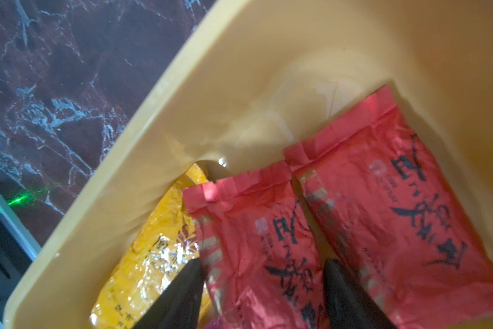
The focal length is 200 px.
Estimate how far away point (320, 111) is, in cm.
10.9
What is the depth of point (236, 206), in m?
0.09
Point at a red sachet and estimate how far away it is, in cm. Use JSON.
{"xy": [386, 209], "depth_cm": 8.2}
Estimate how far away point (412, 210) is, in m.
0.08
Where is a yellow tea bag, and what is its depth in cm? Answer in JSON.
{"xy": [163, 248], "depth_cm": 11.0}
